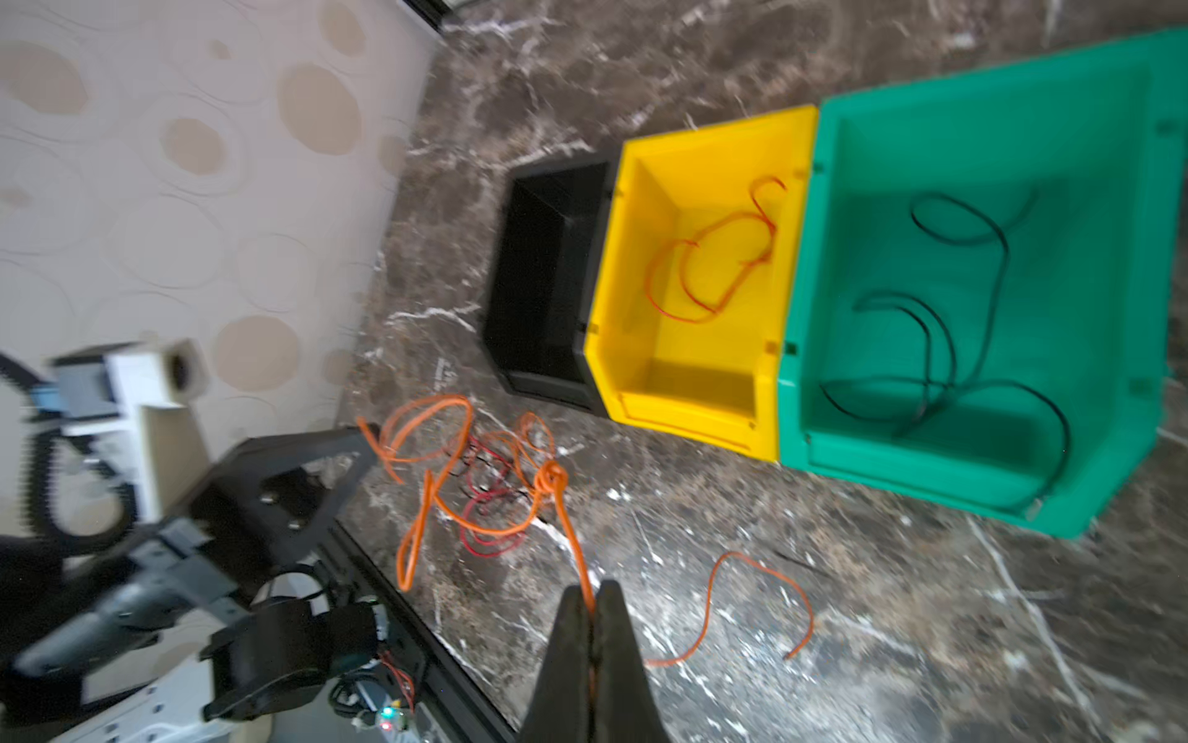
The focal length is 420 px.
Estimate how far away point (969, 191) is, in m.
0.23
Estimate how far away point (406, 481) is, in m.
0.51
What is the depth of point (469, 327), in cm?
48.1
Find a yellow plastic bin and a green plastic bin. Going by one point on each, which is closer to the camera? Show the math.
Yellow plastic bin: at (687, 378), depth ≈ 31.6 cm
Green plastic bin: at (1037, 150), depth ≈ 20.0 cm
Compare the depths: 20.0 < 31.6
Closer to the camera: green plastic bin
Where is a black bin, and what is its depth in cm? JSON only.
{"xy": [542, 280], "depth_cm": 39.3}
